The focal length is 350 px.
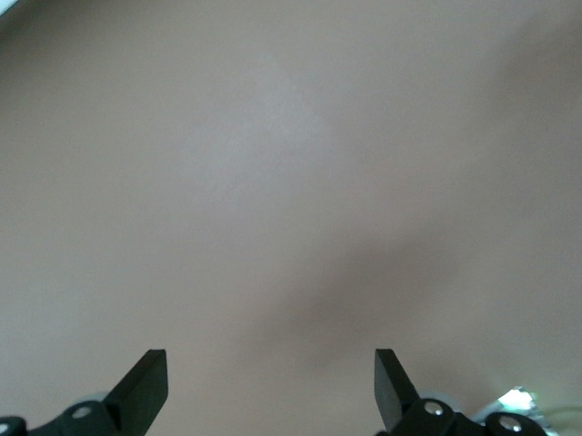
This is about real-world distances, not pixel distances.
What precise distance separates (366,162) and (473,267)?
218 millimetres

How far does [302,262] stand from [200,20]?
0.374 meters

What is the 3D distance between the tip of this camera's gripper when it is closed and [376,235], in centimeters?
37.5

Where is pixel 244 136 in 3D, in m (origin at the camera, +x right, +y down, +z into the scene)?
(-0.071, -0.122, 0.505)

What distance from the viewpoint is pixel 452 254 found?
509mm

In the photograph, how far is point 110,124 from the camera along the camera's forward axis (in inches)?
19.96

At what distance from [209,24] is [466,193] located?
1.434 feet

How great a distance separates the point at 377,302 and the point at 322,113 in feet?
0.944

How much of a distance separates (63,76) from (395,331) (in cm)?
60.3

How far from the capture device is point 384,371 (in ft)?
0.452

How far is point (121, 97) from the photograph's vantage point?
500mm

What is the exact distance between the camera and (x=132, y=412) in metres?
0.125

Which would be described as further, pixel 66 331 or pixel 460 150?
pixel 66 331

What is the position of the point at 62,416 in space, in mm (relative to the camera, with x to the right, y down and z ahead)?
(-68, 58, 103)

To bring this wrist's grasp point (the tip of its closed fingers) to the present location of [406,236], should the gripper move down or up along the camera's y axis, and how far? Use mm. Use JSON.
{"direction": "up", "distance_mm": 41}

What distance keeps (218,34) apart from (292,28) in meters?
0.104

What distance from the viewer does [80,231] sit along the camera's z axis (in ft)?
1.707

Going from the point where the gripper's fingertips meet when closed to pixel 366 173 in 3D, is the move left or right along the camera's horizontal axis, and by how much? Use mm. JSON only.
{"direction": "right", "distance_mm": 115}

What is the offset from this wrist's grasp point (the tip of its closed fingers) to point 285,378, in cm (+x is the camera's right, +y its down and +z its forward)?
(-0.3, 17.5, 36.8)

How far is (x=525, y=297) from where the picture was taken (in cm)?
51.5

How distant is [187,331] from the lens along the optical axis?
529 millimetres

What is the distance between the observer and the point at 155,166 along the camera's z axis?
1.676 feet

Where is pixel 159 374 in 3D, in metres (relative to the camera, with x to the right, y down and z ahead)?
(-0.057, 0.065, 0.150)

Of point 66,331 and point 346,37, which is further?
point 66,331
